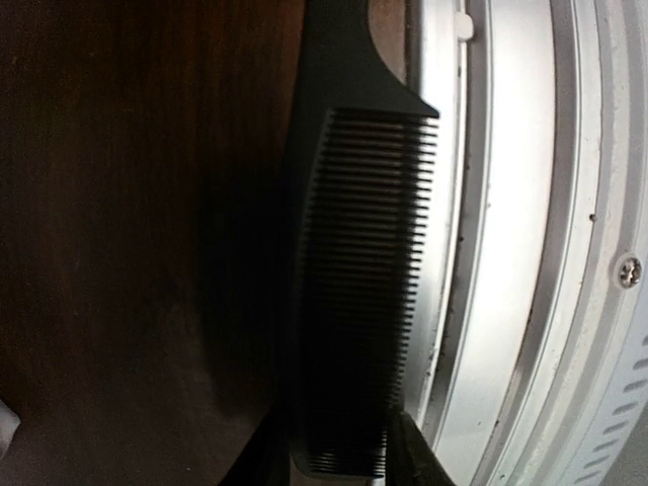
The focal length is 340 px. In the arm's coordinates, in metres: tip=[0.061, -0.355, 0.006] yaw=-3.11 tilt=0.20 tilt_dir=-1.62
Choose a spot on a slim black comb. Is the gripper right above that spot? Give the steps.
Slim black comb: pixel (358, 166)
Spot straight below the gripper: (336, 430)
Error right in the picture ≈ 0.005 m
Error up in the picture ≈ 0.075 m
Picture right, in the arm's axes = (cos(yaw), sin(yaw)) = (cos(-3.11), sin(-3.11)) = (-1.000, -0.032)
Picture up, in the arm's axes = (-sin(yaw), cos(yaw)) = (0.032, -1.000)
Move = error right × picture right + error up × picture up = 0.005 × (-1.000, -0.032) + 0.075 × (0.032, -1.000) = (-0.003, -0.075) m
New position = tip + move = (0.061, -0.355) + (-0.003, -0.075) = (0.058, -0.430) m
Length of the move = √((-0.003)² + (-0.075)²) = 0.075 m
Lined up (within 0.02 m)? 0.075 ≥ 0.02, so no
